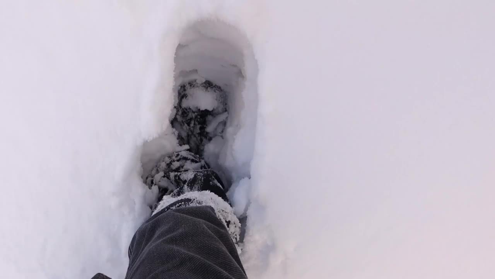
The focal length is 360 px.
What's the distance from my viewpoint to the surface at (355, 234)? Tell me briefly. Around 52.2 centimetres.
The surface at (94, 86) and the snow-covered boot at (184, 176): which of them is farther from the lens? Tell me briefly. The snow-covered boot at (184, 176).
Is it more than 30 centimetres from the camera to the deep footprint hole? (Y/N) Y.
Please give distance of the deep footprint hole at (239, 88) from the snow-covered boot at (184, 176). Tell me briefly. Around 20.2 centimetres, point to point.
Straight-line distance, the surface at (94, 86) to the surface at (355, 234)? Tell me briefly. It comes to 45.7 centimetres.
From this vantage point, how far off is the surface at (484, 155)? Tell me briefly. The surface at (484, 155) sits about 51.5 centimetres away.
What's the distance from my viewpoint to the surface at (93, 160)? Tell me briefly. Depth: 54.8 centimetres.
How far is it from the surface at (93, 160) over to the surface at (484, 155)? Tell me briefly. Around 57.9 centimetres.
